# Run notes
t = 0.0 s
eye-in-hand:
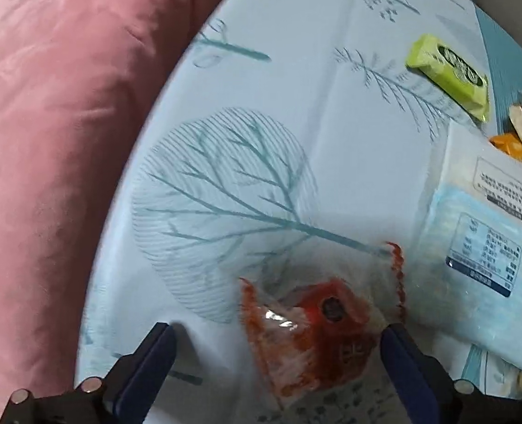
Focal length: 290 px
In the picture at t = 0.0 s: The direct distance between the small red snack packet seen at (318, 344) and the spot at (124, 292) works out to 9 cm.
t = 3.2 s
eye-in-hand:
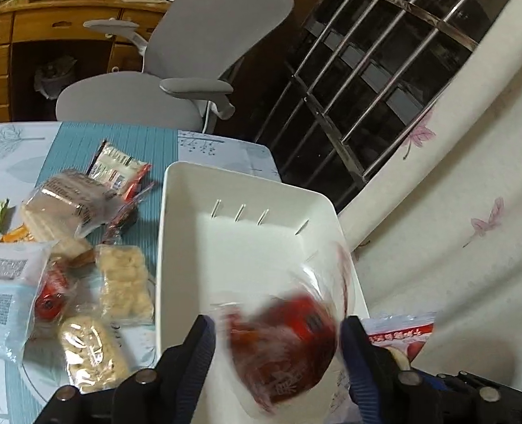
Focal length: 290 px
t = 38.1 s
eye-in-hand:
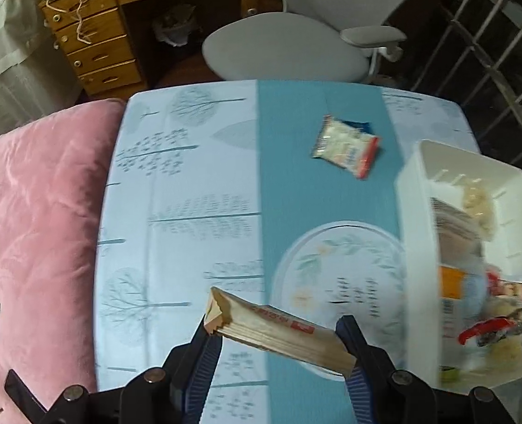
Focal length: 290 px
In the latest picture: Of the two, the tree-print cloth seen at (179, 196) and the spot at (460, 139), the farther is the spot at (460, 139).
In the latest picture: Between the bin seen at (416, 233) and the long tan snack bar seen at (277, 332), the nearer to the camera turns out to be the long tan snack bar.
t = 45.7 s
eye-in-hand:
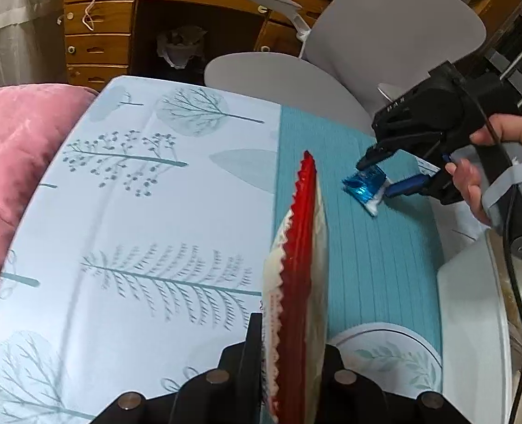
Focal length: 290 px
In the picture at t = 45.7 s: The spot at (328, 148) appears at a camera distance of 34 cm.
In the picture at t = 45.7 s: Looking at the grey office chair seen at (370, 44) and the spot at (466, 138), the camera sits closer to the spot at (466, 138).
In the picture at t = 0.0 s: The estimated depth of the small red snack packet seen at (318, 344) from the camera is 10 cm.
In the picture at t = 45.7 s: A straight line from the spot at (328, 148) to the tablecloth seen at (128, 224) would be 24 cm long.
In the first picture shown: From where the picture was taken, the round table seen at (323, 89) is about 14 cm away.
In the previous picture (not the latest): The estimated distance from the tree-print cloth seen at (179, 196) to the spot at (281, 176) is 14 cm.
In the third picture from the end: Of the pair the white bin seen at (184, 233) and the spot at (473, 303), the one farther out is the white bin seen at (184, 233).
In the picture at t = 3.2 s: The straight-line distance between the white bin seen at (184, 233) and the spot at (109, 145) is 17 cm.
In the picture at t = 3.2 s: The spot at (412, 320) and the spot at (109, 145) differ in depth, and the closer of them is the spot at (412, 320).
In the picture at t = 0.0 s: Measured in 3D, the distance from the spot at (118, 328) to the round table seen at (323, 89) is 16 cm.
